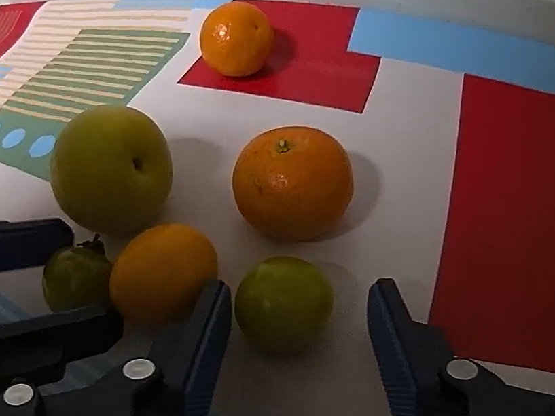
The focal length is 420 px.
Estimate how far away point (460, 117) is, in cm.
19.1
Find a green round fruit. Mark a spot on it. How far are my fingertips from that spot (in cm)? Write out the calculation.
Where the fingertips would meet: at (302, 292), depth: about 12.9 cm
Green round fruit: at (283, 299), depth: about 11.3 cm
Forward = object depth - fingertip depth = 11.3 - 12.9 = -1.6 cm
Right of the fingertips: about -0.5 cm
Down from the fingertips: about -0.3 cm
Total distance = sqrt(forward^2 + right^2 + down^2) = sqrt((-1.6)^2 + (-0.5)^2 + (-0.3)^2) = 1.7 cm
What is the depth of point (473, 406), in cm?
6.4
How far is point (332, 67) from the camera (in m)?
0.221
